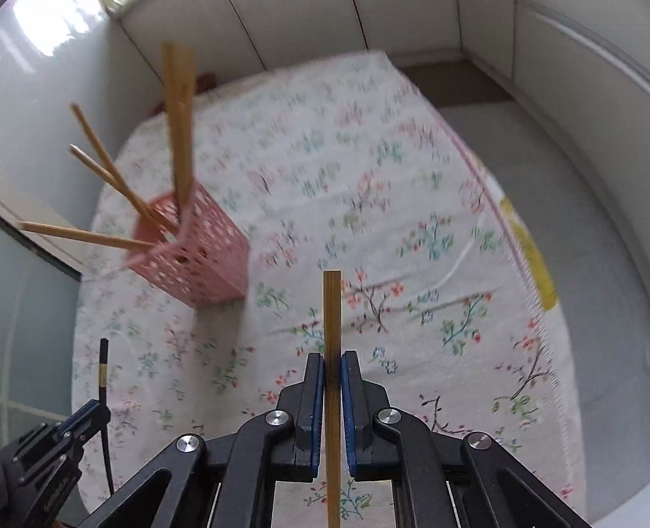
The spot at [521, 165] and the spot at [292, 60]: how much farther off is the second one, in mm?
313

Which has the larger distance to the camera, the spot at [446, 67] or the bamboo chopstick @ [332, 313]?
spot at [446, 67]

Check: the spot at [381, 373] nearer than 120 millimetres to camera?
no

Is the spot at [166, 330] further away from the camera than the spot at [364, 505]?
yes

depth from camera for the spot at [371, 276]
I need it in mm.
233

